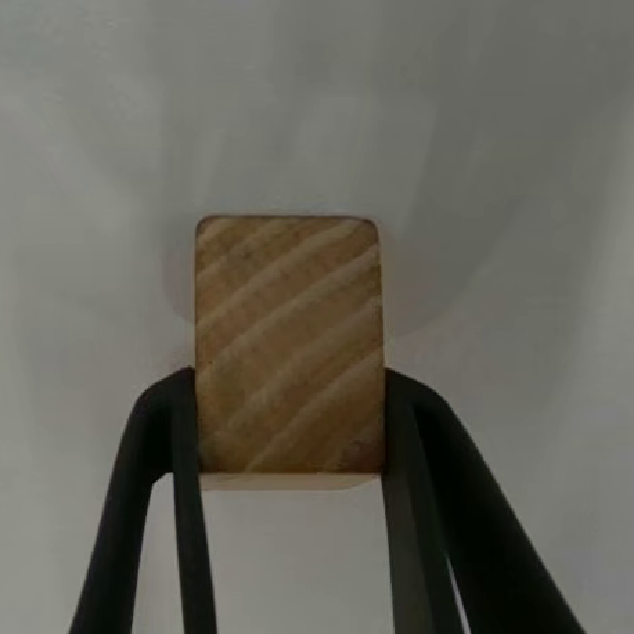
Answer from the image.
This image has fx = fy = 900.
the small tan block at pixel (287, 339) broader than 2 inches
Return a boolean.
false
